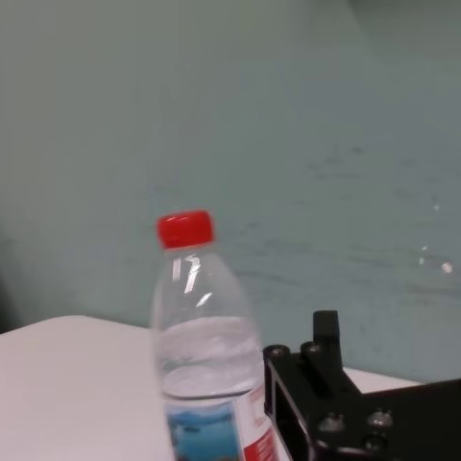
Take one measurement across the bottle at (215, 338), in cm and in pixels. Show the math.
Real span ≈ 6.3 cm
Edges: (153, 350), (259, 331)
Span in the image = √((259 − 153)² + (350 − 331)²) = 108 px
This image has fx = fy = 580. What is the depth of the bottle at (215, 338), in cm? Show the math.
Distance from the camera = focal length × real span ÷ span in the image = 580 × 6.3 ÷ 108 = 33.8 cm
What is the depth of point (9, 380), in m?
0.76
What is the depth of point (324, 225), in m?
0.63
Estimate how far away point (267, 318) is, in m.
0.73
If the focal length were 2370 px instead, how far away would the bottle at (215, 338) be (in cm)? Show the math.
Distance from the camera = focal length × real span ÷ span in the image = 2370 × 6.3 ÷ 108 = 138.2 cm
